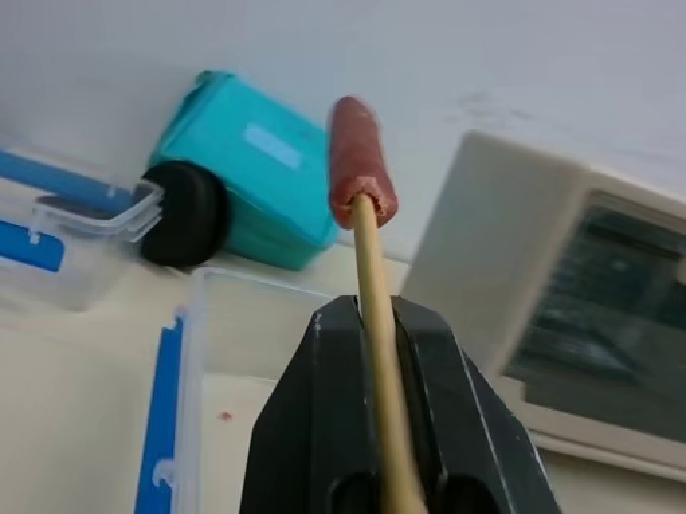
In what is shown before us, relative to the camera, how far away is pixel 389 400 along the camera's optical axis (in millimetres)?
68

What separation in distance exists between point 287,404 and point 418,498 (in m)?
0.019

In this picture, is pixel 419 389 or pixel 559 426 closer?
pixel 419 389

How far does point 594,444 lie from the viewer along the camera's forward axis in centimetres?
31.5

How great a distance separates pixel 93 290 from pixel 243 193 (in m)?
0.174

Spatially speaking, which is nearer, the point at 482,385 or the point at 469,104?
the point at 482,385

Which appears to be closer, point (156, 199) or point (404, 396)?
point (404, 396)

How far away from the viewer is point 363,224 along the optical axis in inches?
4.20

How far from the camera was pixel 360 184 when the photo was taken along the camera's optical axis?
0.120m

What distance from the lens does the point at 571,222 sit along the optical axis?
0.285 metres

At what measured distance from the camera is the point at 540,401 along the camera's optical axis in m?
0.312

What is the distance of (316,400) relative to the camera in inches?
2.51

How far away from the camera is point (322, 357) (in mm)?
70

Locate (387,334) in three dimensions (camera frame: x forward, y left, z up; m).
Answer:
(0.078, -0.006, -0.012)

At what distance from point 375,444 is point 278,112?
54.7cm

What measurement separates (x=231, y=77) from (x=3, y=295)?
346mm

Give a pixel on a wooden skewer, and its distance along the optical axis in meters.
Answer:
[381, 306], 0.083 meters

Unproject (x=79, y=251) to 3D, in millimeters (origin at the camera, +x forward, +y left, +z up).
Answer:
(340, 172, 3)
